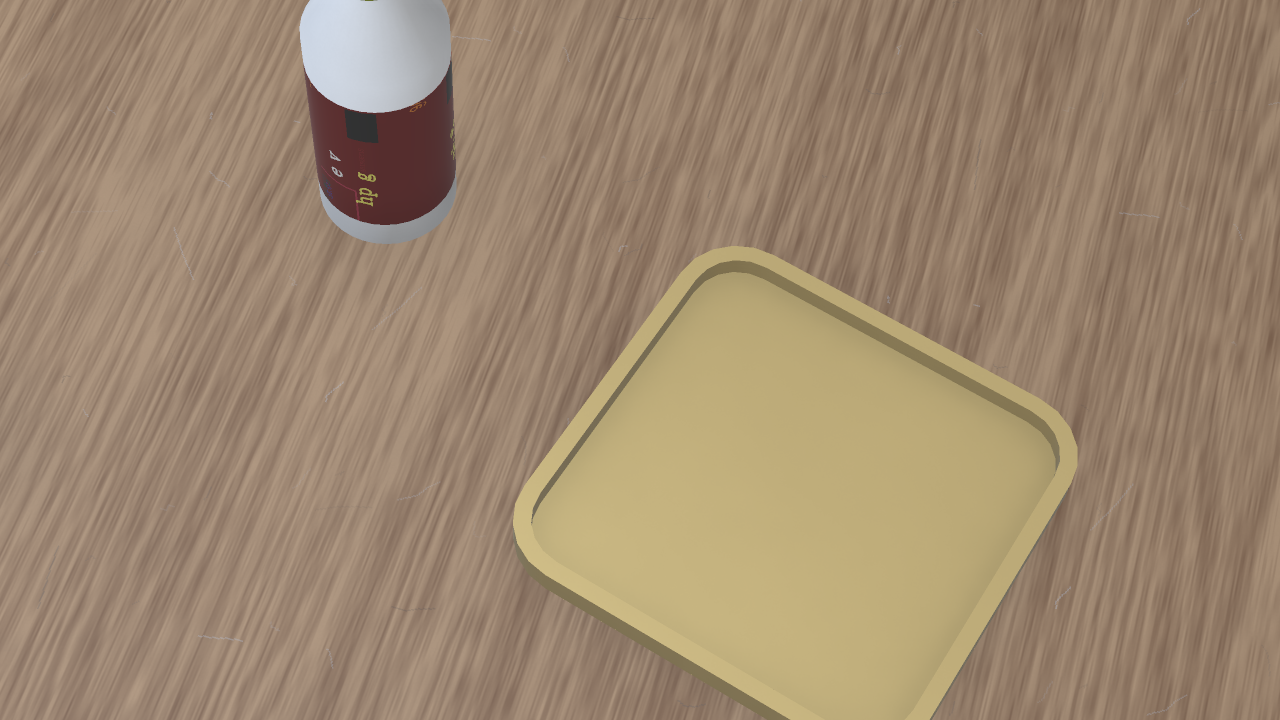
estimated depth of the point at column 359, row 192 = 998 mm
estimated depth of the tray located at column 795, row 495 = 974 mm
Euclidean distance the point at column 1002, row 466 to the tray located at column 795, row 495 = 87 mm
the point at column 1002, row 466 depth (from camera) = 985 mm
